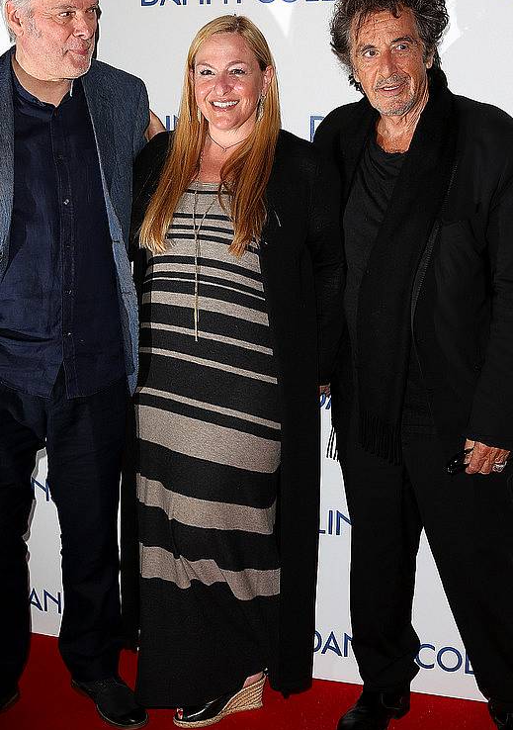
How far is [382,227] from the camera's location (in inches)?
78.4

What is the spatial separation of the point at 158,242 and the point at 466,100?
772 mm

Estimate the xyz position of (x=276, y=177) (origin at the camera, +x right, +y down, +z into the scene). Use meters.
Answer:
(0.05, -0.44, 2.11)

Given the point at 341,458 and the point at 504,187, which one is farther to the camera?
the point at 341,458

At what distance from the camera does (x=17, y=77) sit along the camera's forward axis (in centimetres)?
210

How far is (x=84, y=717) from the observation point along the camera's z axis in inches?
97.4

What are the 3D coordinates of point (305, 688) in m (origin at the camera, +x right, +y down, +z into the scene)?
(0.13, 0.85, 2.39)

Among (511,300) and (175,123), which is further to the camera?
(175,123)

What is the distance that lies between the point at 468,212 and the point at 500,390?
395 mm

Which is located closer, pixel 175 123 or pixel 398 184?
pixel 398 184

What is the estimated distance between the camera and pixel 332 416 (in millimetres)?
2349

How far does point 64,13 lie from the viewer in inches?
79.6

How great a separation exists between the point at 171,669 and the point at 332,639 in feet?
1.95

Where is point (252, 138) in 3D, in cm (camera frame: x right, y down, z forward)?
(-1, -53, 211)

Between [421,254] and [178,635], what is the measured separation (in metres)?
1.15

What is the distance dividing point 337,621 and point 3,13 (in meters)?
1.91

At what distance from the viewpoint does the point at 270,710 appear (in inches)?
99.4

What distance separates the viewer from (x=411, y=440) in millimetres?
2098

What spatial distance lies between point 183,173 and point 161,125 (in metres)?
0.34

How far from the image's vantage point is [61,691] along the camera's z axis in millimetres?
2586

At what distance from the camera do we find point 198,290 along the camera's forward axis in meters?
2.11
